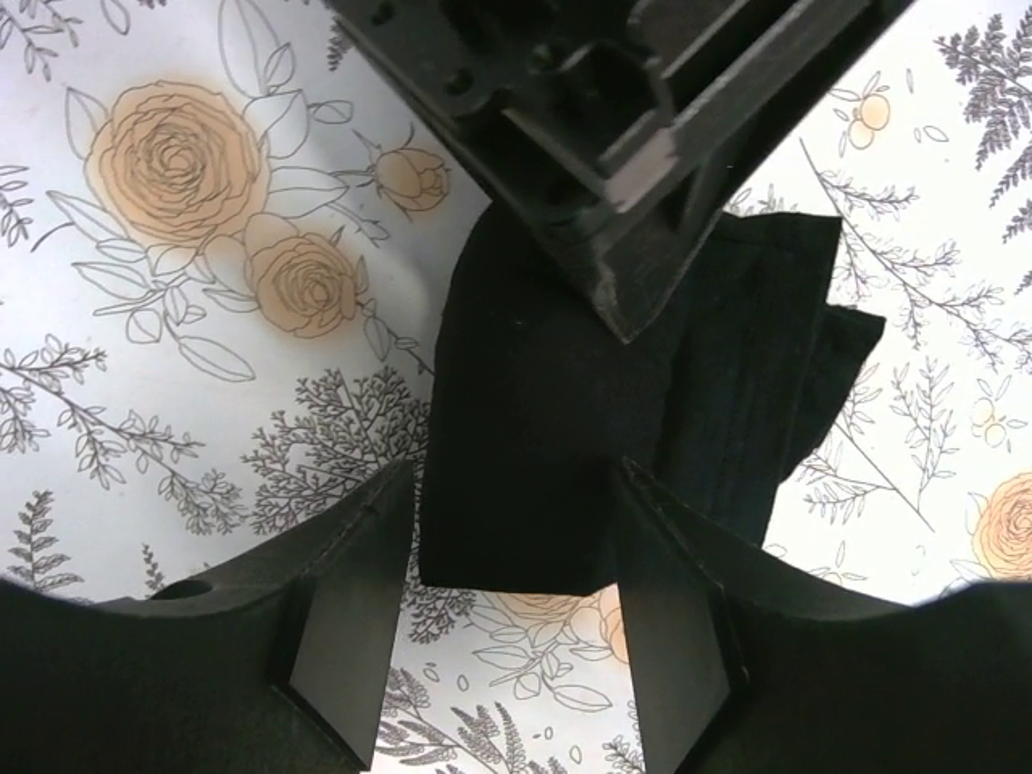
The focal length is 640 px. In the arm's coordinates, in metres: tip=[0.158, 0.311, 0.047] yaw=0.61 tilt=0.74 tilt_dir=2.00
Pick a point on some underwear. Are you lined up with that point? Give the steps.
Underwear: at (516, 466)
Where the gripper would land if lowered straight down: (504, 464)
Gap right in the image ≈ 0.004 m
Gap up in the image ≈ 0.000 m
Image right, in the arm's axes = (cos(yaw), sin(yaw)) = (cos(0.61), sin(0.61)) = (0.820, 0.573)
Image up, in the arm's axes = (-sin(yaw), cos(yaw)) = (-0.573, 0.820)
Move = gap right × image right + gap up × image up = 0.004 × (0.820, 0.573) + 0.000 × (-0.573, 0.820) = (0.003, 0.002) m
New position = tip + move = (0.158, 0.311) + (0.003, 0.002) = (0.161, 0.313) m
Distance to move = √(0.003² + 0.002²) = 0.004 m
Lined up (within 0.02 m)? 0.004 < 0.02, so yes
